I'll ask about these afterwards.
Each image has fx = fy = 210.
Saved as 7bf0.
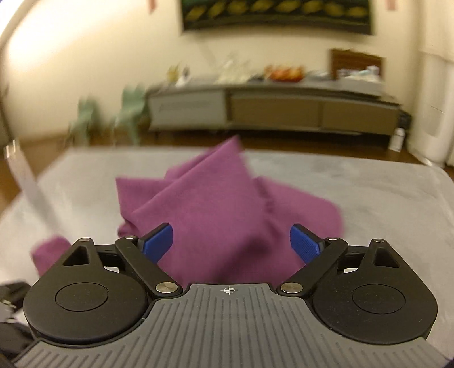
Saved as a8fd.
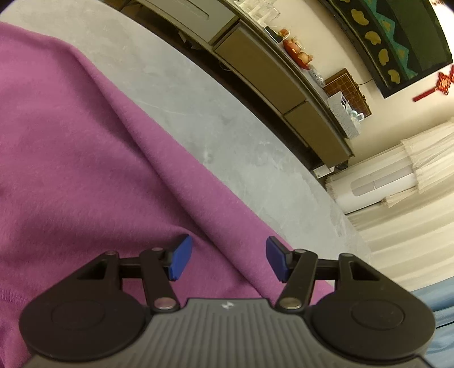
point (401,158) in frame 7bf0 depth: 1.27 m
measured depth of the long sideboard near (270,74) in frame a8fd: 1.06 m
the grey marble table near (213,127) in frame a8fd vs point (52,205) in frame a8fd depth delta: 0.14 m
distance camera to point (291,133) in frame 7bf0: 1.53 m
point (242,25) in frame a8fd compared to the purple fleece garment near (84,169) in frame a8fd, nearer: The purple fleece garment near (84,169) in frame a8fd
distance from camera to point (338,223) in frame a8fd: 0.43 m
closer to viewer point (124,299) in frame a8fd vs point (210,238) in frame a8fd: Point (124,299) in frame a8fd
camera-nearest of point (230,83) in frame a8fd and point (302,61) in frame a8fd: Point (302,61) in frame a8fd
